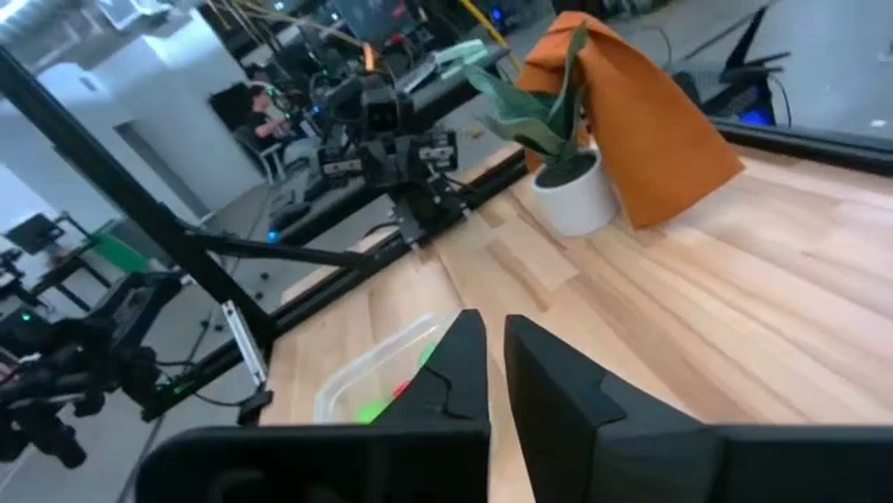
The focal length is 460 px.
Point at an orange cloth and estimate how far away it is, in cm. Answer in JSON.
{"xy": [671, 159], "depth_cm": 47.4}
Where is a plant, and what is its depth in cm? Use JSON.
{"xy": [535, 120], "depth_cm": 48.1}
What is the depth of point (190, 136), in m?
4.541
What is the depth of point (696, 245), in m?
0.463
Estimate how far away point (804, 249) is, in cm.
39.5
